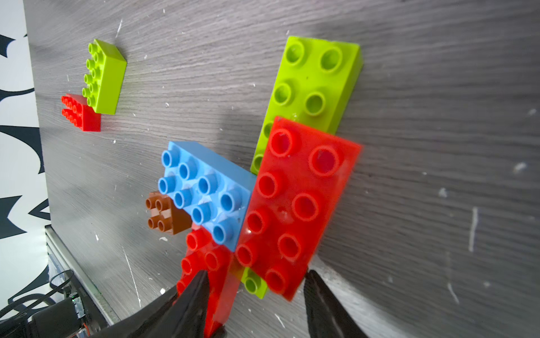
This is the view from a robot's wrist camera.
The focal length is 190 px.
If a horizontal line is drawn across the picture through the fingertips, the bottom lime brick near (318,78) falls above it.
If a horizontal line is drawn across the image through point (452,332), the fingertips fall above it.
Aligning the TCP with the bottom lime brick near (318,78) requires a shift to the right.
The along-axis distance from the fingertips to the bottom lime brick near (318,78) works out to 2.4 centimeters.
